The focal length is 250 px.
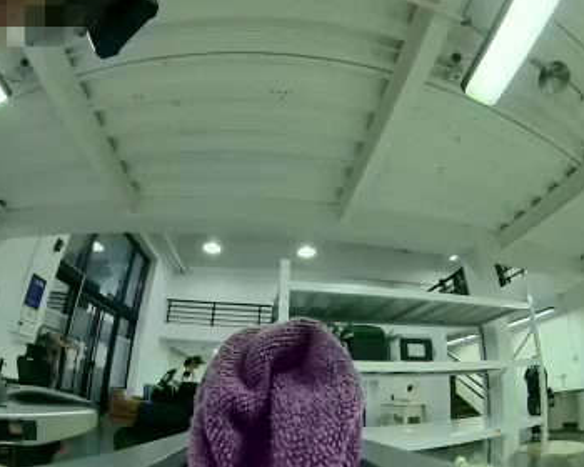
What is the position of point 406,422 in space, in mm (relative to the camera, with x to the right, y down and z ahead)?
(2076, 3063, 3345)

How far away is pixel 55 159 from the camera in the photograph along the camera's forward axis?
1.69 meters

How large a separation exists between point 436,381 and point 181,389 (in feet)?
13.24

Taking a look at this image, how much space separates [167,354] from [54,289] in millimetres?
3985

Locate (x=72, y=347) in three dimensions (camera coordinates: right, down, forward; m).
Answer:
(-3.744, 1.719, 3.047)

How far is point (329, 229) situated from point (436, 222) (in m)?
1.17

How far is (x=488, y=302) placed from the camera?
1.50 m

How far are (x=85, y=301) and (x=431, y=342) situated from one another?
5.46m

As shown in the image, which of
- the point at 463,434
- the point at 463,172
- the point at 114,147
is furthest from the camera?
the point at 463,172

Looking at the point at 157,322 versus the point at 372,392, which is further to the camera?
the point at 157,322

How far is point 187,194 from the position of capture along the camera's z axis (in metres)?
2.24

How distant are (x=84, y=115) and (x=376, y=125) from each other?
1.86 m

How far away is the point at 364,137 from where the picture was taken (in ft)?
5.89

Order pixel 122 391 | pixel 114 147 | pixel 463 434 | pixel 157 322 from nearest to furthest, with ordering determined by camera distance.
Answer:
pixel 463 434, pixel 114 147, pixel 122 391, pixel 157 322

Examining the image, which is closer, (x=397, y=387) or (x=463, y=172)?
(x=463, y=172)

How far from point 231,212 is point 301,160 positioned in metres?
0.74

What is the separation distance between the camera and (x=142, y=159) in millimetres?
1855

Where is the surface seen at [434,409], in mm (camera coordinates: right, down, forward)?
(2515, 2755, 3291)

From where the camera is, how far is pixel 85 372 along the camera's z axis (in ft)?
11.22

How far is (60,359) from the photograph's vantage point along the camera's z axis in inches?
109.06

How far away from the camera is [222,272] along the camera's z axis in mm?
7433

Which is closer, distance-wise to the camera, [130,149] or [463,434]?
[463,434]

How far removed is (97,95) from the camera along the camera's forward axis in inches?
53.99
